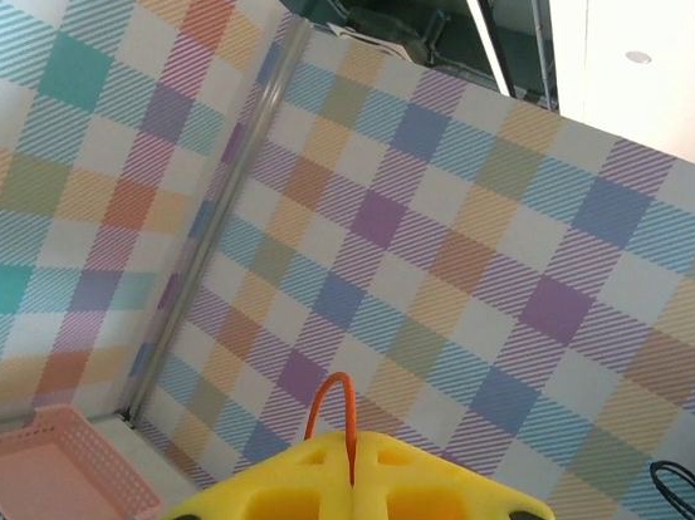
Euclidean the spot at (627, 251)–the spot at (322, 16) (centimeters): 541.9
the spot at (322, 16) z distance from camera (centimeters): 543.6
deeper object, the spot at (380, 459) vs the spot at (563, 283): spot at (563, 283)
